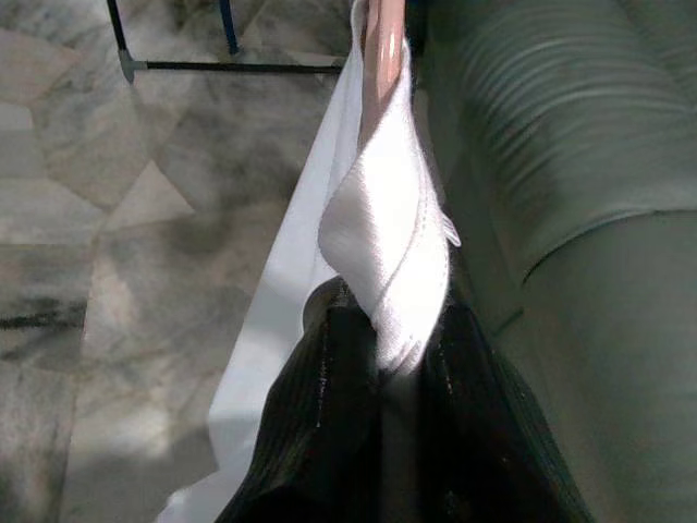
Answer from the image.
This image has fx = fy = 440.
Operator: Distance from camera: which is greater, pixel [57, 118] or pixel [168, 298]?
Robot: Pixel [57, 118].
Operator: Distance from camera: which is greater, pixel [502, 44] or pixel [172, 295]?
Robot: Pixel [172, 295].
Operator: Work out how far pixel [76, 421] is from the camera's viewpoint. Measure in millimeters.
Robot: ~614 mm.
